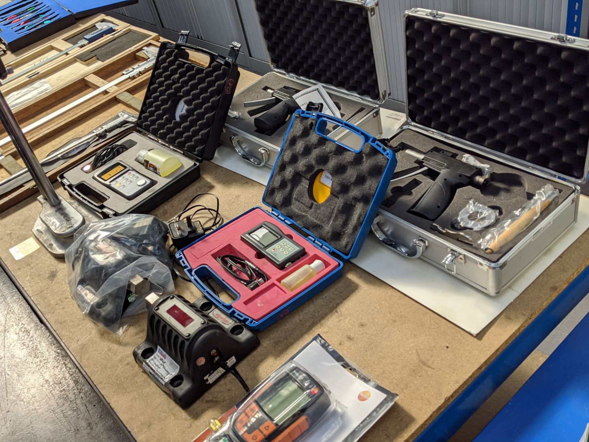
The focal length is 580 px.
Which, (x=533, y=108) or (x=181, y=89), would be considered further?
(x=181, y=89)

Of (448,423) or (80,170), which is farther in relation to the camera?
(80,170)

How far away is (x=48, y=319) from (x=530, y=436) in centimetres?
106

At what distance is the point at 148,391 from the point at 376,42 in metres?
1.03

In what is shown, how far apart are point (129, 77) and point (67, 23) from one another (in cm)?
69

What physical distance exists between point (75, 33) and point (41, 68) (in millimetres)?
318

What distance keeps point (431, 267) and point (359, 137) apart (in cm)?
45

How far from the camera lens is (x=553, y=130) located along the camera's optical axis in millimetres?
1294

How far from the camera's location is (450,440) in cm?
153

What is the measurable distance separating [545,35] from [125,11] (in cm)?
334

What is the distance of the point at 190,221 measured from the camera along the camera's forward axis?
4.80ft

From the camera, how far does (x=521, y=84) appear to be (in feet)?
4.27

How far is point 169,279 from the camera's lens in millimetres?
1338

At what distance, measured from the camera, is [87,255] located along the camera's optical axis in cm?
135

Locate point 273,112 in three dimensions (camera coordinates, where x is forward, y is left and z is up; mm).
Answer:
(1658, 60, 312)

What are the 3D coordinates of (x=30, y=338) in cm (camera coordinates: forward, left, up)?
(241, 113, -50)

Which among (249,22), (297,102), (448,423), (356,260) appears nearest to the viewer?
(448,423)

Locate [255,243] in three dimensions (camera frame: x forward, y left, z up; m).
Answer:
(1.35, 0.09, -0.05)

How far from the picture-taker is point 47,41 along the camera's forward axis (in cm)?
249

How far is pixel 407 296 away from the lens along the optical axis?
1248mm

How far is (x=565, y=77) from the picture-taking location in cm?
122

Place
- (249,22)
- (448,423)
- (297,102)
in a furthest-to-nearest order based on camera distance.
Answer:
1. (249,22)
2. (297,102)
3. (448,423)

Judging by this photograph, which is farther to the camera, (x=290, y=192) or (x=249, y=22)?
(x=249, y=22)
